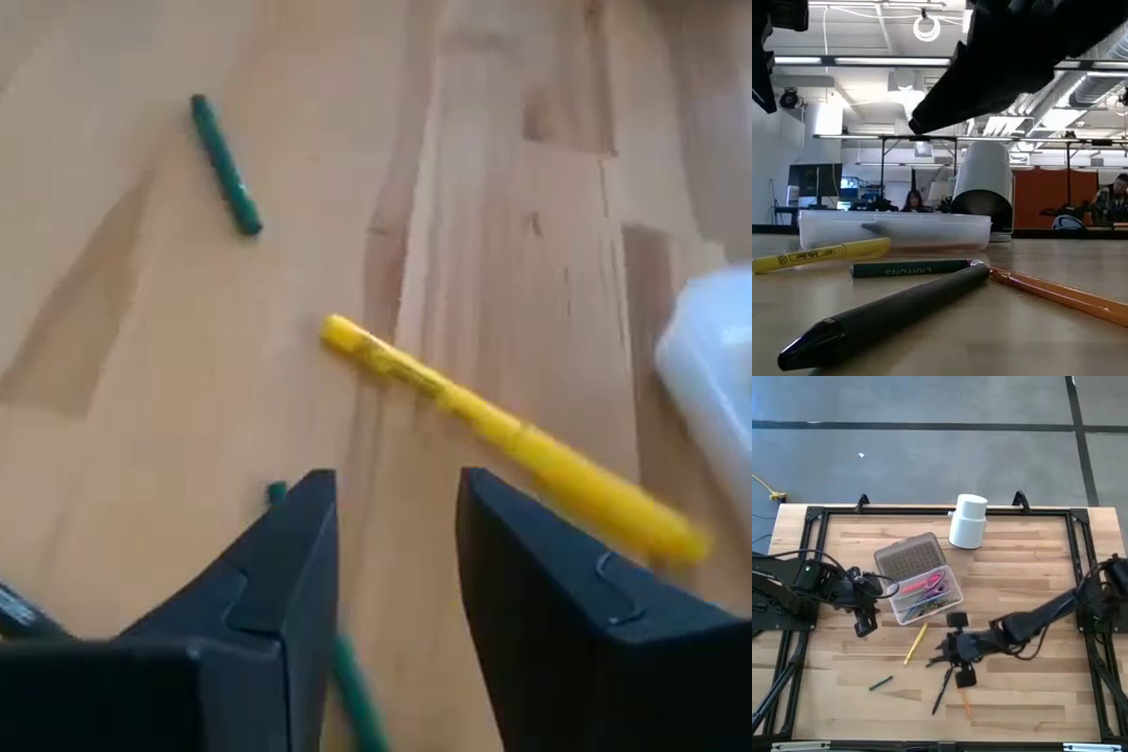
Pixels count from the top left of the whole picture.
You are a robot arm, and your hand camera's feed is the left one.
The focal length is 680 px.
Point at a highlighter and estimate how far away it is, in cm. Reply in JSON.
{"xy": [508, 437], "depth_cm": 21.5}
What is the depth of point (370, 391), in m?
0.23
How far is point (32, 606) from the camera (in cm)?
18.0
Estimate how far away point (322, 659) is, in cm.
8.3
